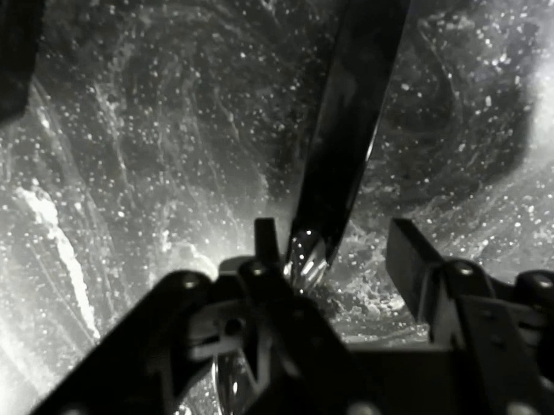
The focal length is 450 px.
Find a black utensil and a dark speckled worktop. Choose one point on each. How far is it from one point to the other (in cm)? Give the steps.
Black utensil: at (351, 106), depth: about 15.6 cm
Dark speckled worktop: at (173, 131), depth: about 17.5 cm
Difference in the image plane: about 6.6 cm
Depth difference = 17.5 - 15.6 = 1.9 cm
Distance = sqrt(difference in the image plane^2 + depth difference^2) = sqrt(6.6^2 + 1.9^2) = 6.9 cm
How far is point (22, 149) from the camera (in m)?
0.189
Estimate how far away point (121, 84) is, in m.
0.169
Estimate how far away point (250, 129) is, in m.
0.170
